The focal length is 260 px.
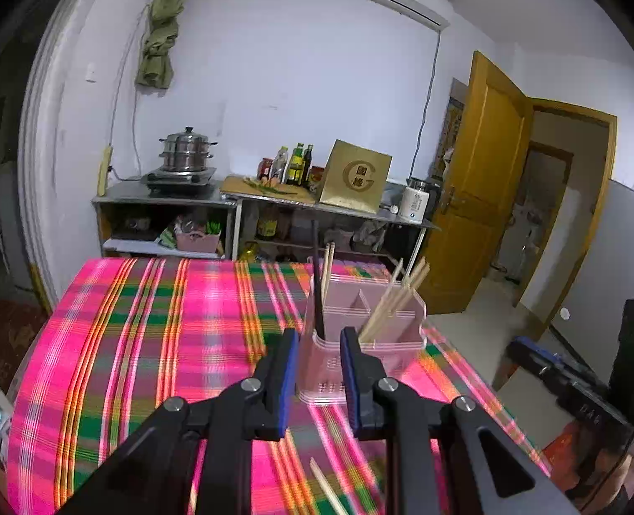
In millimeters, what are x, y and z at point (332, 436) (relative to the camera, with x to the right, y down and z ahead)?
(19, 216, 256)

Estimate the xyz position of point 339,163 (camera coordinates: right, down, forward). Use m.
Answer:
(0.103, -0.437, 1.131)

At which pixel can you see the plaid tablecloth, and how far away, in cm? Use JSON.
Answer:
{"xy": [154, 337], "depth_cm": 32.3}

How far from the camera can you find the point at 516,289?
3.00 metres

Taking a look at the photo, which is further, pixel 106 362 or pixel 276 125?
pixel 276 125

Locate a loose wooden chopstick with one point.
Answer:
(328, 493)

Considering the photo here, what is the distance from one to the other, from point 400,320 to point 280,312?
0.750 ft

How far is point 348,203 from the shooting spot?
1.23 meters

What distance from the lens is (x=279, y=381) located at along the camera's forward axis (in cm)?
8.1

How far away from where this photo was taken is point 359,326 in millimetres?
307

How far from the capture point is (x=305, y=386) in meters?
0.30

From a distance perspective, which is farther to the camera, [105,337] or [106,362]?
[105,337]

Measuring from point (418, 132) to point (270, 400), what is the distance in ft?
6.21

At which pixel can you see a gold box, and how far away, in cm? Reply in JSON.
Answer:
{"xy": [357, 179], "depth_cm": 116.3}

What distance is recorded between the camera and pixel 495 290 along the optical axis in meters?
2.71

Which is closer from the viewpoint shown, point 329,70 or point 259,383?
point 259,383

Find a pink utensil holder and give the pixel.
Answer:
(363, 333)

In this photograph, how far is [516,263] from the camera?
3238 millimetres

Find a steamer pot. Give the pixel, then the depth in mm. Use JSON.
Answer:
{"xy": [188, 149], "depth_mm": 1037}

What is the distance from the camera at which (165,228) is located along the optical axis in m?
1.16

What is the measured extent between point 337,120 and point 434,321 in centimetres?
160.2

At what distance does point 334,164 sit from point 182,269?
0.86m

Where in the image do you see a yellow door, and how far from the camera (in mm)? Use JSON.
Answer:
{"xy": [484, 183], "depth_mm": 1423}
